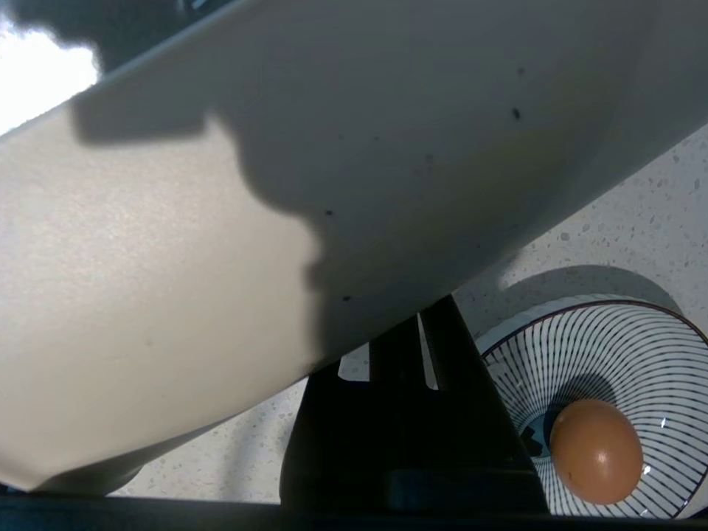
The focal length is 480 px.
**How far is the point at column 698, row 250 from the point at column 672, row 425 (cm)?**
~10.0cm

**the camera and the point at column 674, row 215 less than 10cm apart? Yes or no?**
no

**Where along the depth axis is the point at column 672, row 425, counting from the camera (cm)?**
~27.7cm

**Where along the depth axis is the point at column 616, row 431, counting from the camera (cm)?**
~23.5cm

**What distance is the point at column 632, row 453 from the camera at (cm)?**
~23.4cm

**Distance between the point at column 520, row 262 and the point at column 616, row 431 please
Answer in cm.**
~9.3cm

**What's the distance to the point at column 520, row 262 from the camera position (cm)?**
~24.6cm

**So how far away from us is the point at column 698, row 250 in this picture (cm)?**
~26.4cm

